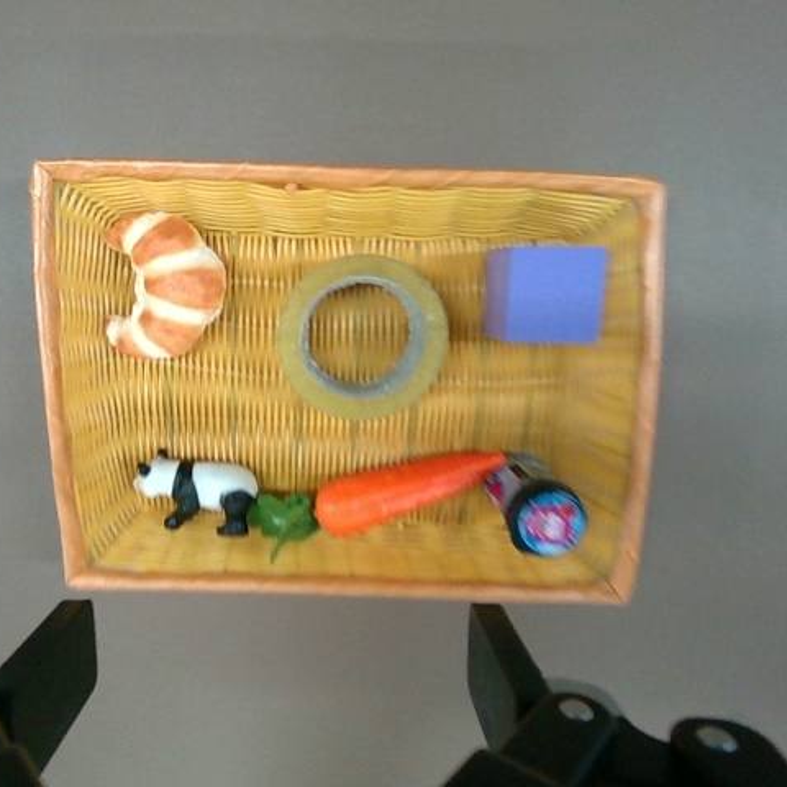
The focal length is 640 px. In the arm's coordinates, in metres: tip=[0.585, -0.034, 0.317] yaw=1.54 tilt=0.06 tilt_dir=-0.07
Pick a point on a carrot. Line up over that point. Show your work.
Carrot: pixel (358, 500)
Spot straight below the gripper: (309, 421)
Error right in the picture: about 0.035 m
Error up in the picture: about -0.054 m
Picture right, in the arm's axes = (cos(yaw), sin(yaw)) = (cos(1.54), sin(1.54)) = (0.031, 1.000)
Picture up, in the arm's axes = (-sin(yaw), cos(yaw)) = (-1.000, 0.031)
Move = error right * picture right + error up * picture up = 0.035 * (0.031, 1.000) + (-0.054) * (-1.000, 0.031) = (0.055, 0.033) m
Goal = tip + move = (0.585, -0.034) + (0.055, 0.033) = (0.640, -0.001) m
Distance to move = sqrt(0.055^2 + 0.033^2) = 0.064 m
Lined up before the move (within 0.02 m)? 0.064 >= 0.02, so no
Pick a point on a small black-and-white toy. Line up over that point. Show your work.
Small black-and-white toy: pixel (197, 484)
Spot straight below the gripper: (309, 421)
Error right in the picture: about -0.081 m
Error up in the picture: about -0.041 m
Picture right, in the arm's axes = (cos(yaw), sin(yaw)) = (cos(1.54), sin(1.54)) = (0.031, 1.000)
Picture up, in the arm's axes = (-sin(yaw), cos(yaw)) = (-1.000, 0.031)
Move = error right * picture right + error up * picture up = -0.081 * (0.031, 1.000) + (-0.041) * (-1.000, 0.031) = (0.038, -0.082) m
Goal = tip + move = (0.585, -0.034) + (0.038, -0.082) = (0.623, -0.116) m
Distance to move = sqrt(0.038^2 + (-0.082)^2) = 0.090 m
Lined up before the move (within 0.02 m)? 0.090 >= 0.02, so no
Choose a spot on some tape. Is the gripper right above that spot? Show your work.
Tape: pixel (399, 389)
Spot straight below the gripper: (309, 421)
Error right in the picture: about 0.062 m
Error up in the picture: about 0.029 m
Picture right, in the arm's axes = (cos(yaw), sin(yaw)) = (cos(1.54), sin(1.54)) = (0.031, 1.000)
Picture up, in the arm's axes = (-sin(yaw), cos(yaw)) = (-1.000, 0.031)
Move = error right * picture right + error up * picture up = 0.062 * (0.031, 1.000) + 0.029 * (-1.000, 0.031) = (-0.027, 0.063) m
Goal = tip + move = (0.585, -0.034) + (-0.027, 0.063) = (0.558, 0.029) m
Distance to move = sqrt((-0.027)^2 + 0.063^2) = 0.069 m
Lined up (within 0.02 m)? 0.069 >= 0.02, so no
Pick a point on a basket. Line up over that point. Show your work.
Basket: pixel (573, 405)
Spot straight below the gripper: (309, 421)
Error right in the picture: about 0.196 m
Error up in the picture: about 0.010 m
Picture right, in the arm's axes = (cos(yaw), sin(yaw)) = (cos(1.54), sin(1.54)) = (0.031, 1.000)
Picture up, in the arm's axes = (-sin(yaw), cos(yaw)) = (-1.000, 0.031)
Move = error right * picture right + error up * picture up = 0.196 * (0.031, 1.000) + 0.010 * (-1.000, 0.031) = (-0.004, 0.196) m
Goal = tip + move = (0.585, -0.034) + (-0.004, 0.196) = (0.581, 0.162) m
Distance to move = sqrt((-0.004)^2 + 0.196^2) = 0.196 m
Lined up before the move (within 0.02 m)? 0.196 >= 0.02, so no
